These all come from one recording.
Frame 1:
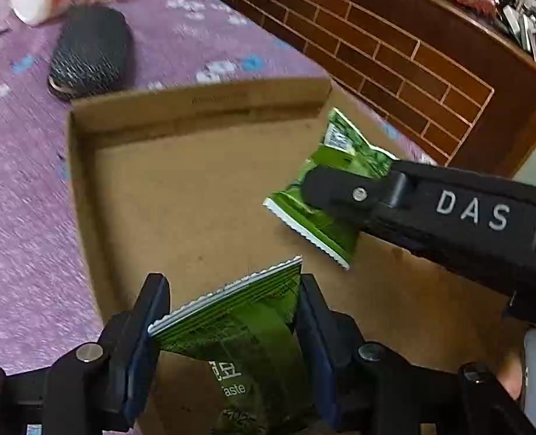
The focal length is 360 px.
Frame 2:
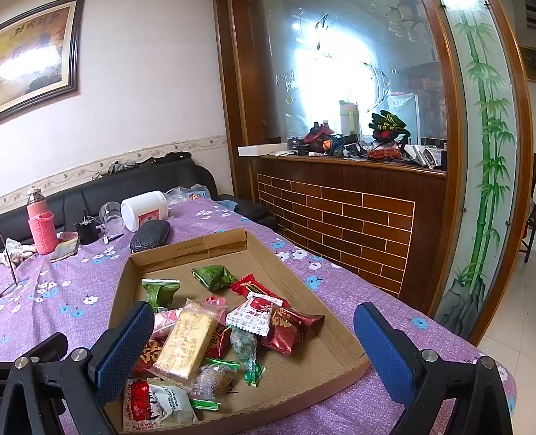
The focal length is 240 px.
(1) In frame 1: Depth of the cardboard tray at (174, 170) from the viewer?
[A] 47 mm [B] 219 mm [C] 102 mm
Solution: B
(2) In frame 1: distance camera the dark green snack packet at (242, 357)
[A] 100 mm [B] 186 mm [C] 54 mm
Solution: A
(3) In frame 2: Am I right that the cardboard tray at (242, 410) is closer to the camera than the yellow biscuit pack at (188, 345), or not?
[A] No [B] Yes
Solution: B
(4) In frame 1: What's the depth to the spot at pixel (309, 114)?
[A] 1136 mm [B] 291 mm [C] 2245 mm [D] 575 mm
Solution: B
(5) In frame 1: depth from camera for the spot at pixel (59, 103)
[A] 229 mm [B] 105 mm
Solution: A
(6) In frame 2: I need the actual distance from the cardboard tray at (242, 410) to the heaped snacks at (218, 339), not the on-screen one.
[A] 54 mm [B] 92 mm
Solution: B
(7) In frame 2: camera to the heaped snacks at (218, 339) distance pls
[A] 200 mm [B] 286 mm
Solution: A
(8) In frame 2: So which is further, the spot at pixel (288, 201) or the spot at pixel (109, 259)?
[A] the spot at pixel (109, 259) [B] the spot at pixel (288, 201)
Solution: B
